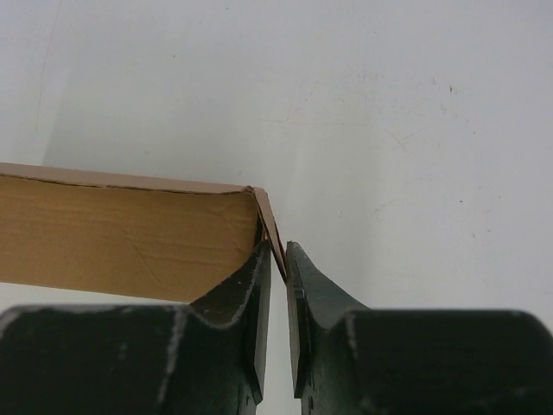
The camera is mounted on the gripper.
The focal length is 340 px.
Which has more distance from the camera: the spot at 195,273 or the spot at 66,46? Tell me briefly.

The spot at 66,46, it's more distant.

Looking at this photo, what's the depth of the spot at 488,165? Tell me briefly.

About 38.3 cm.

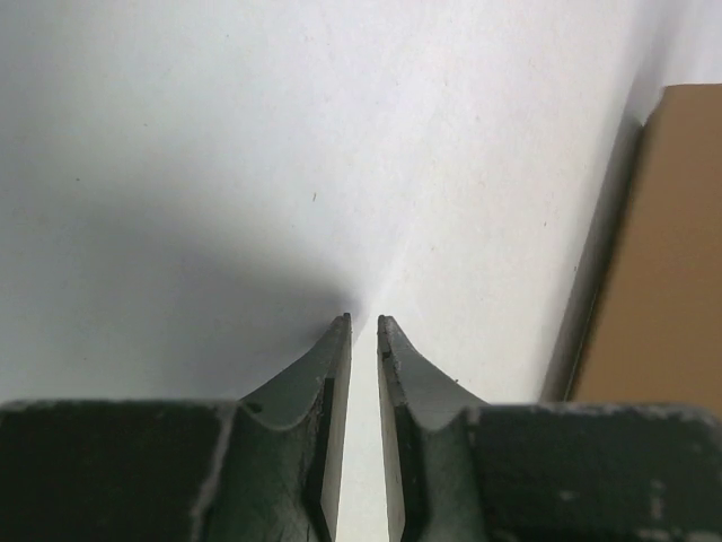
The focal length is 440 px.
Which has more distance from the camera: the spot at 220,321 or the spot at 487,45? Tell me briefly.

The spot at 487,45, it's more distant.

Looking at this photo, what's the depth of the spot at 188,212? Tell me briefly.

About 10.9 cm.

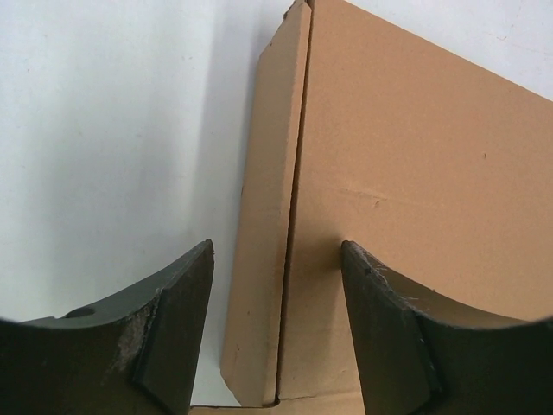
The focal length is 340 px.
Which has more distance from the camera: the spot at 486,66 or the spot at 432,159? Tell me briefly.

The spot at 486,66, it's more distant.

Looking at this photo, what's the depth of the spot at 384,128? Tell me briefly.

About 15.3 cm.

